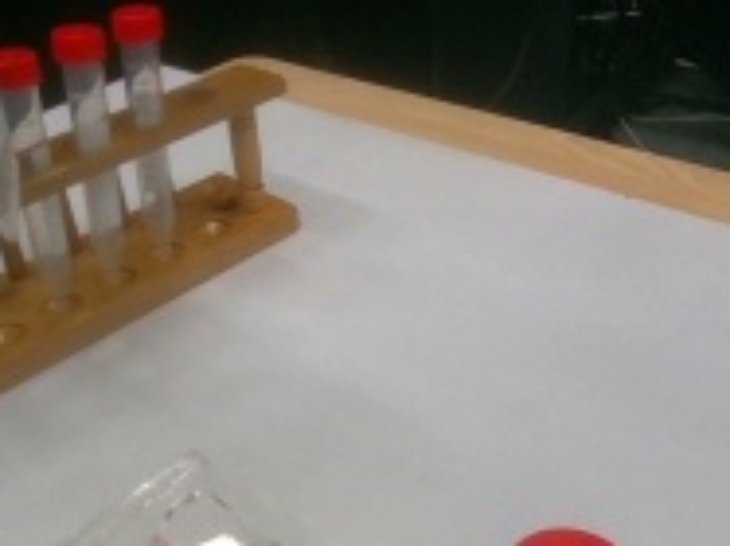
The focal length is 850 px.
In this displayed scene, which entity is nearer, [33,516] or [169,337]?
[33,516]

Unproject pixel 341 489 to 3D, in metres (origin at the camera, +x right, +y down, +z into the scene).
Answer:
(-0.009, 0.079, 0.305)

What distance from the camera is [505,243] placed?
442 mm

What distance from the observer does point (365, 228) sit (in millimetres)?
461

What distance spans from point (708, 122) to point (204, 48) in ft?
3.798

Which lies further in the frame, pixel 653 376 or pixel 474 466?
pixel 653 376

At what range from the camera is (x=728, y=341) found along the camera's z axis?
1.213 ft

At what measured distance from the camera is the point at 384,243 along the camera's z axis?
0.447 metres

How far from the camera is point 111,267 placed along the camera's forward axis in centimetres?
40.5

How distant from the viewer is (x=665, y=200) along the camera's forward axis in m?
0.514

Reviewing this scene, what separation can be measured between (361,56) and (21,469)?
1.521 m

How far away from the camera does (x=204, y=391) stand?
1.158 feet

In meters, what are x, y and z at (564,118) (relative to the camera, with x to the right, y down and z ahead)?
(0.397, -0.309, 1.769)

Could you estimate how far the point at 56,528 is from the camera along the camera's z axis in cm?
29.3

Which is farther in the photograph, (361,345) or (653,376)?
(361,345)

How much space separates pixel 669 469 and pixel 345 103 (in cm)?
42.1

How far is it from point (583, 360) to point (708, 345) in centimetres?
5.4

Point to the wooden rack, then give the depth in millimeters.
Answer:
(44,274), 379 millimeters
